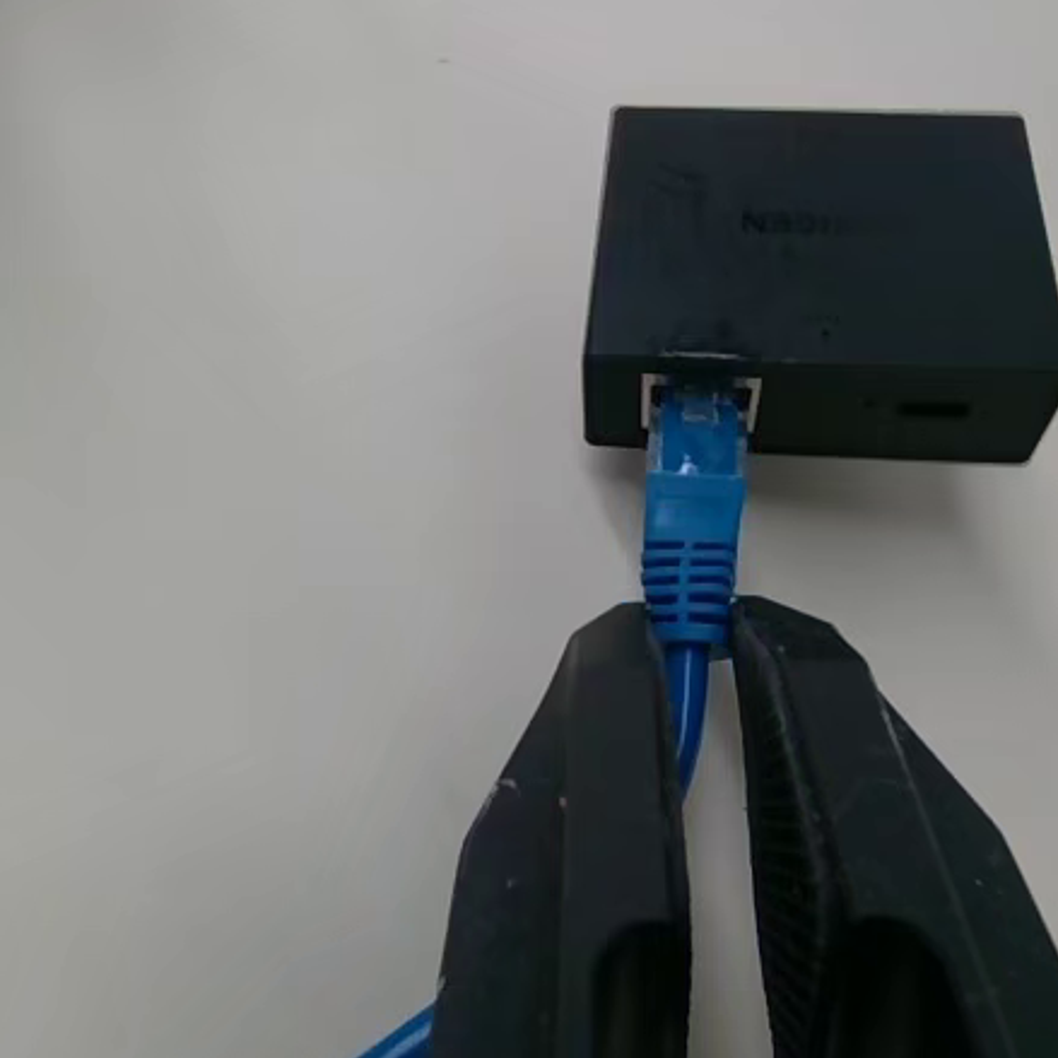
[request] How much is the width of the small matte black squarish box located at <825, 275>?
[reply] 0.051 m
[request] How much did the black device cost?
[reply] The photo doesn't show its price, so I can't tell.
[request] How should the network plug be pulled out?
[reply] Press its clip, then pull straight
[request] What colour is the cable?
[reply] Blue
